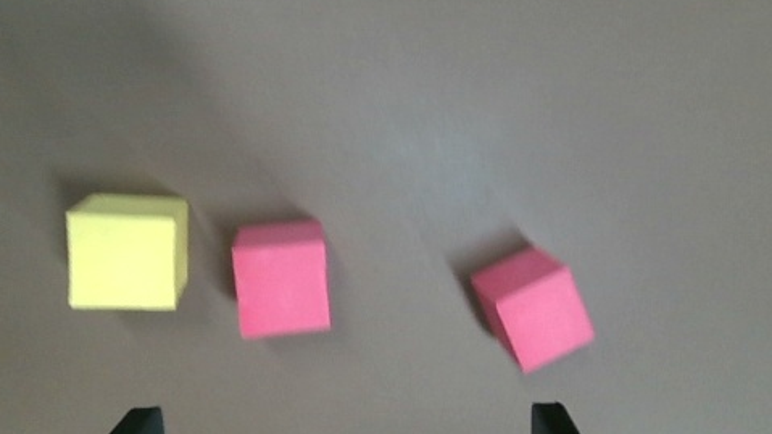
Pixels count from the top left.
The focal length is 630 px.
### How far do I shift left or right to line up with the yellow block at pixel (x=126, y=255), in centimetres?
Left: 15.0 cm.

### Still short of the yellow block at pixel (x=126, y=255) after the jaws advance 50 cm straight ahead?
No.

